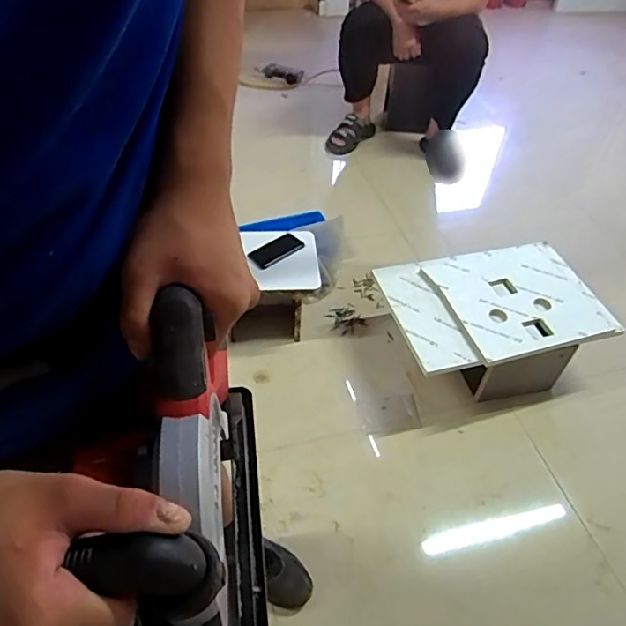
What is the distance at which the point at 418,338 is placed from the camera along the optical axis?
1.43 m

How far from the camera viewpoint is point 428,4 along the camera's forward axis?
7.315ft

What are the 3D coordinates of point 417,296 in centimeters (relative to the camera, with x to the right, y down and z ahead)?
(30.2, -4.4, 156.8)

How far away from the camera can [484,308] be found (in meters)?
1.52

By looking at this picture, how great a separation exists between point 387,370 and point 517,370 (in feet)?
1.22

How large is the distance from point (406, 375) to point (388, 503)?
1.350 feet

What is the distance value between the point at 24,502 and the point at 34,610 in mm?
48

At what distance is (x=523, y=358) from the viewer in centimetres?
144.4

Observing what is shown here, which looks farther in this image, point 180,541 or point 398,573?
point 398,573

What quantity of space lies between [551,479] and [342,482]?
22.77 inches

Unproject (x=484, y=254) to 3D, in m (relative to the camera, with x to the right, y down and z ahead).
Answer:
(0.529, -0.177, 1.685)

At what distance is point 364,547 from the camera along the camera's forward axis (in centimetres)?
127.2

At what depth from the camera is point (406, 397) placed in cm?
156.1

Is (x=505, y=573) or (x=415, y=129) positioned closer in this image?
(x=505, y=573)

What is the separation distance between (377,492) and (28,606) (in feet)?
4.08

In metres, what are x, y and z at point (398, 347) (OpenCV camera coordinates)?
(0.266, 0.112, 1.682)

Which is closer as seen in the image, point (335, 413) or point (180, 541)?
point (180, 541)

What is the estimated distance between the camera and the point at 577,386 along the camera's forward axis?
1.72 m

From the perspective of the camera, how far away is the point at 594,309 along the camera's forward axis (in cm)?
150.7

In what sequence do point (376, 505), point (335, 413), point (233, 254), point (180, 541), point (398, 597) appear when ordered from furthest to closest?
point (335, 413) > point (376, 505) > point (398, 597) > point (233, 254) > point (180, 541)

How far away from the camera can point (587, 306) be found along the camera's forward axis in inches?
59.47

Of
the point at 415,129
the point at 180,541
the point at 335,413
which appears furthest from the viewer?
the point at 415,129

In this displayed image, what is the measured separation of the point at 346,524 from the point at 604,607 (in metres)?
0.61
